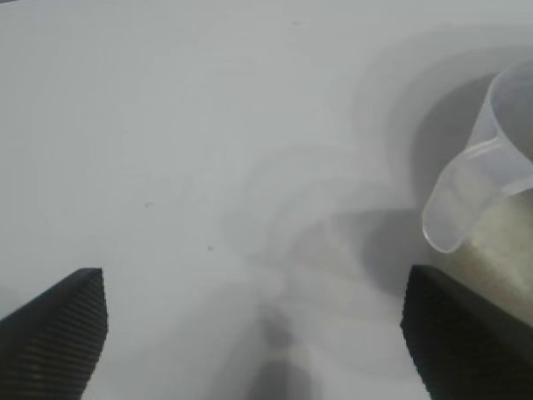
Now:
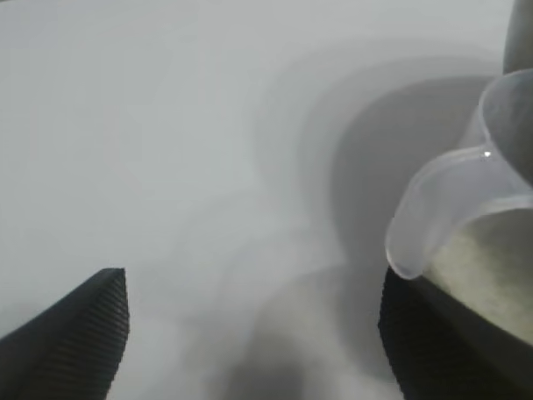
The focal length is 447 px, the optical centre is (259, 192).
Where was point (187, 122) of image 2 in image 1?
[315, 78]
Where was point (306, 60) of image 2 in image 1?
[428, 32]
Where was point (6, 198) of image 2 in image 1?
[177, 121]
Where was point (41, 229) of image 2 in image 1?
[201, 146]
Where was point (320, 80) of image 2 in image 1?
[439, 52]
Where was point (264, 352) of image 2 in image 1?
[359, 258]
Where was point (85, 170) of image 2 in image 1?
[234, 108]
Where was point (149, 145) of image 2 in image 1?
[284, 93]
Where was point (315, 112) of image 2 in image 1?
[429, 80]
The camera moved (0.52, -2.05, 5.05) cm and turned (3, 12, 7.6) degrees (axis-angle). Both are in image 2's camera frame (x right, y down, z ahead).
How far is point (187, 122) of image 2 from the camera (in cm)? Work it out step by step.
In image 1: (315, 78)
Lens distortion: small
With the camera's turn undone = (315, 78) rotated by (-3, -12, -7.6) degrees = (207, 103)
Parallax in x = 207 - 187 = 20 px
Pixels from centre = 207 - 259 = -52 px
Depth = (focal length * move right - pixels from centre * move ahead) / parallax = (447 * 0.52 - (-52) * 5.05) / 20 = (232.44 - (-262.6)) / 20 = 495.04 / 20 = 24.8 cm
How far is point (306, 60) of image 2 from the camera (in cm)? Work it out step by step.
In image 1: (428, 32)
Lens distortion: small
With the camera's turn undone = (428, 32) rotated by (-3, -12, -7.6) degrees = (307, 52)
Parallax in y = 52 - 60 = -8 px, too small to triangulate
Depth by eye: about 28.6 cm
